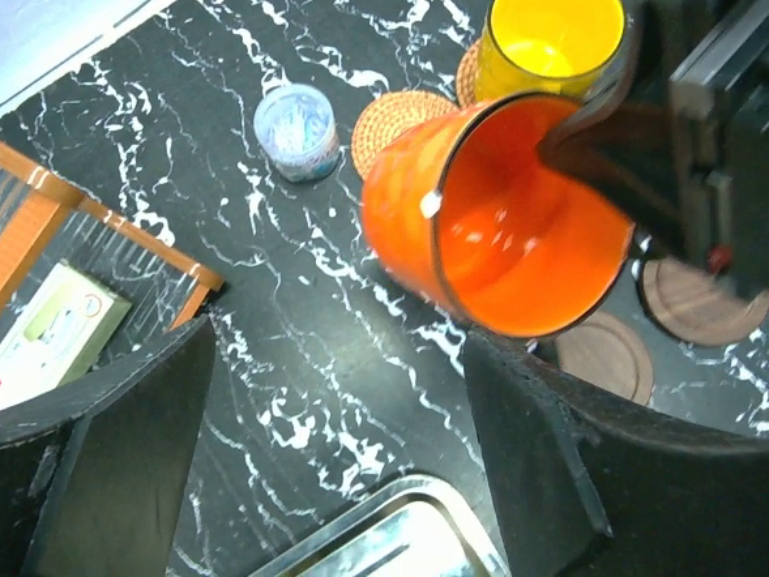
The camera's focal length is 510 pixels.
Robot self-check: advance 220 millimetres in gripper direction; still short of the yellow cup?
yes
How far does the small box located at 54,342 sit from the gripper fingertips?
roughly 299 millimetres
Is the yellow cup on the gripper's right or left side?
right
if the hand moves 130 millimetres straight ahead, does it still fall short of the woven coaster located at 396,112
yes
Which way should I jog the tool to line it up with the woven coaster located at 396,112, left or right?
right
